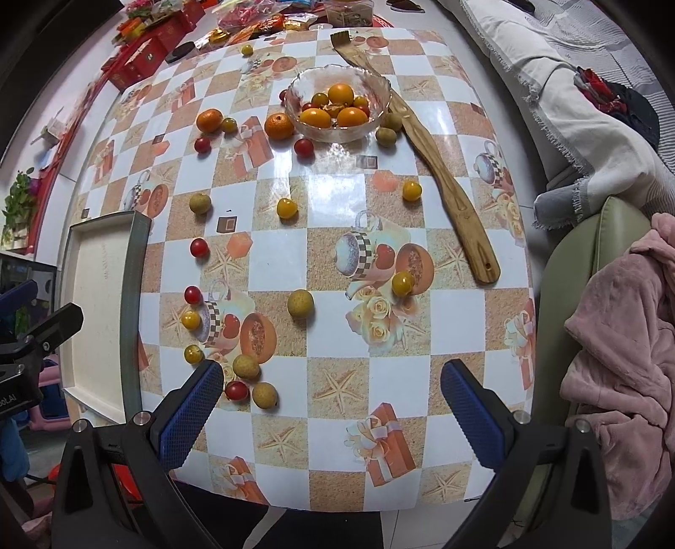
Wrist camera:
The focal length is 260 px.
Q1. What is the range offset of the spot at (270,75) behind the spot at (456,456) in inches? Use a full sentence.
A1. Relative to the spot at (456,456), the spot at (270,75) is further back by 3.3 in.

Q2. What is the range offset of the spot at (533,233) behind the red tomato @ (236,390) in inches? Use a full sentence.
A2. Relative to the red tomato @ (236,390), the spot at (533,233) is further back by 19.5 in.

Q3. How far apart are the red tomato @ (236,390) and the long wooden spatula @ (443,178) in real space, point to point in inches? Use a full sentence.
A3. The long wooden spatula @ (443,178) lies at a distance from the red tomato @ (236,390) of about 12.5 in.

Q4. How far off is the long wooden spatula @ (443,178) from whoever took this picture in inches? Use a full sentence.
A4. The camera sees the long wooden spatula @ (443,178) at a depth of 9.9 in.

